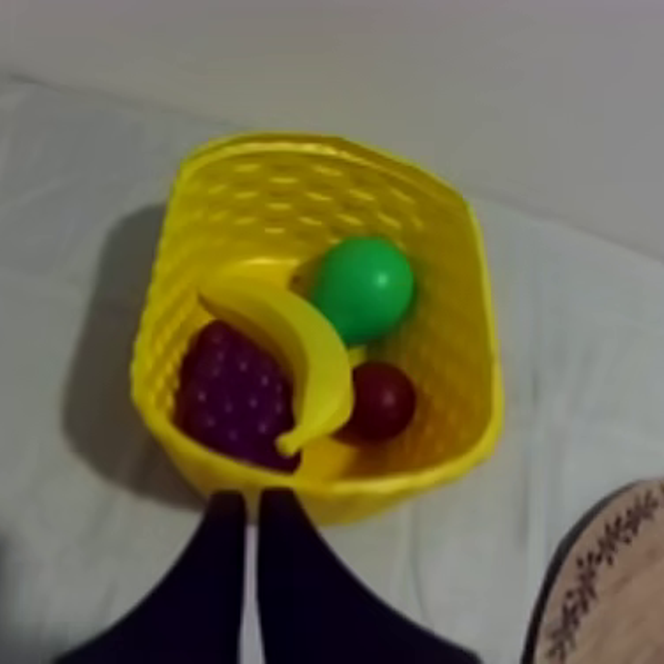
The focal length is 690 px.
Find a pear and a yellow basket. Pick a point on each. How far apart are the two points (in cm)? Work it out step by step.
Pear: pixel (362, 288), depth ~ 45.4 cm
Yellow basket: pixel (460, 265), depth ~ 42.9 cm
Gap across the image ~ 6.3 cm
Depth gap = 45.4 - 42.9 = 2.5 cm
Distance = sqrt(gap across the image**2 + depth gap**2) = sqrt(6.3**2 + 2.5**2) = 6.8 cm
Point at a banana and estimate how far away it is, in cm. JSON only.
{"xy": [299, 362], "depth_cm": 42.4}
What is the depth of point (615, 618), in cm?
38.9
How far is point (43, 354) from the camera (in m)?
0.47
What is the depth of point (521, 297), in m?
0.55
